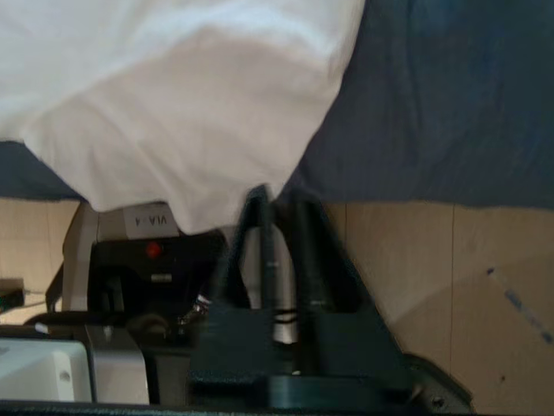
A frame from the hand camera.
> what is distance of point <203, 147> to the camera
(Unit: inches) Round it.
Estimated at 10 in.
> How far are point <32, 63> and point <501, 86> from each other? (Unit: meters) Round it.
The distance is about 0.29 m.
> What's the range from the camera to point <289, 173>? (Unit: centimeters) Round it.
It's about 26 cm away.
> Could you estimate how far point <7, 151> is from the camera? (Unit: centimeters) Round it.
30 cm from the camera.
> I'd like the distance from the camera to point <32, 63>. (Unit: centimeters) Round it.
It's 24 cm away.
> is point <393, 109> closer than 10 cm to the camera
no
